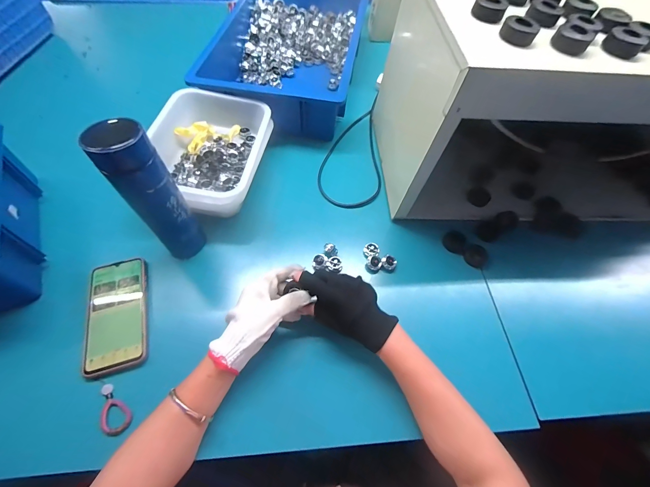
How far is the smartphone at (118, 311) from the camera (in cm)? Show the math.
Edge pixels: (114, 262), (114, 373)
Actual size across the view ≈ 16.4 cm
Size in pixels = 373 − 262 = 111 px
Focal length ≈ 290 px
Depth = focal length × actual size ÷ size in pixels = 290 × 16.4 ÷ 111 = 42.8 cm
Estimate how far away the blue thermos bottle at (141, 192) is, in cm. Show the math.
Edge pixels: (99, 121), (201, 249)
Actual size across the view ≈ 22.9 cm
Size in pixels = √((201 − 99)² + (249 − 121)²) = 164 px
Depth = focal length × actual size ÷ size in pixels = 290 × 22.9 ÷ 164 = 40.5 cm
